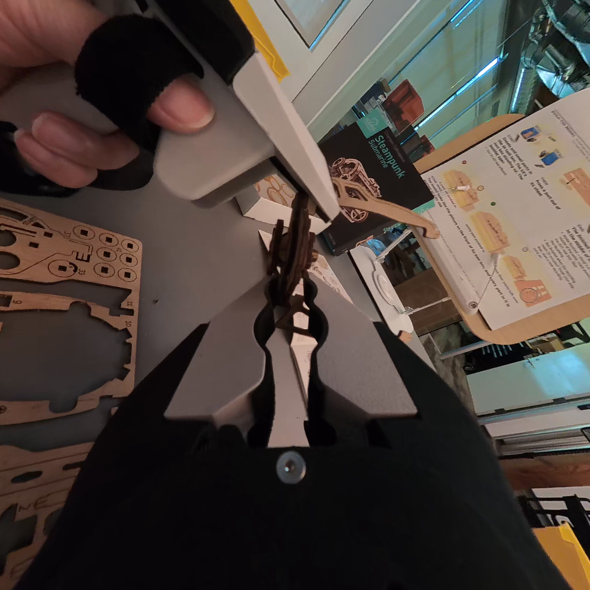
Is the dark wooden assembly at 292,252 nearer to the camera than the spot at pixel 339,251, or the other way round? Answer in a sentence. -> That's the dark wooden assembly at 292,252.
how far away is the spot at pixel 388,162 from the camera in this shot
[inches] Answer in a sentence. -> Its depth is about 15.7 inches.
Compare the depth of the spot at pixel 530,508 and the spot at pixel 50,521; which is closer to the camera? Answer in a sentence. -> I'd say the spot at pixel 50,521.
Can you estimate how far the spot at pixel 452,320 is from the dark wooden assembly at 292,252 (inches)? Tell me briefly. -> Around 111.7 inches, point to point.
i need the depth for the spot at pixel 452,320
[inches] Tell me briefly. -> About 97.0 inches from the camera.
